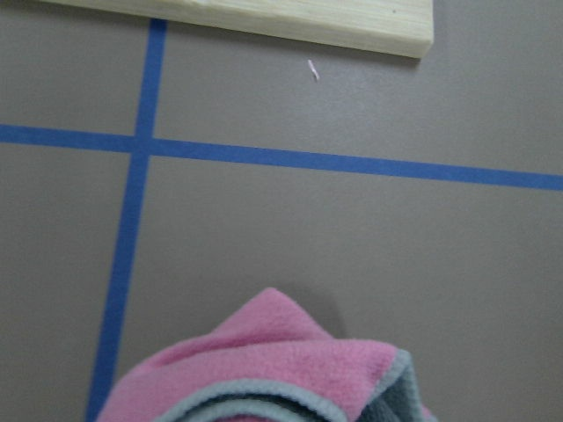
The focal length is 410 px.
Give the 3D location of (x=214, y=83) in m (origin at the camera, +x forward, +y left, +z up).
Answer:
(0.238, 0.040, 0.074)

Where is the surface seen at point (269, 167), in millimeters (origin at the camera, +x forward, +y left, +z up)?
(229, 7, 24)

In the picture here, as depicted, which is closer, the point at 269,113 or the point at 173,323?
the point at 173,323

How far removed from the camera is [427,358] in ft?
0.699

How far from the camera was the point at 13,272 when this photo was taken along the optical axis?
0.645 ft

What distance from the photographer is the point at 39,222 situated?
204 millimetres

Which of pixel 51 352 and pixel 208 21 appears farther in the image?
pixel 208 21

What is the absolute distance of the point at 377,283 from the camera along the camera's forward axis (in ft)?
0.721

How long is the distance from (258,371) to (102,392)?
8.6 cm

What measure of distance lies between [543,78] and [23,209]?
1.065 feet

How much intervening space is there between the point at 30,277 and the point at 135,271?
4.9 centimetres

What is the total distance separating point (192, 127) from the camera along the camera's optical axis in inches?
9.00

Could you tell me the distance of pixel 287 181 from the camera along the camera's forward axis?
0.748 ft

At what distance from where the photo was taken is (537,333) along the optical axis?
22.5cm

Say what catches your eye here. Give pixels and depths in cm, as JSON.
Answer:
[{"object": "cloth", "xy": [264, 369], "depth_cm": 15.4}]

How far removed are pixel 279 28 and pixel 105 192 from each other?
139 mm

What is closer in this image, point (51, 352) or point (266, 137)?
point (51, 352)

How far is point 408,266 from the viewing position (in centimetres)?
22.5
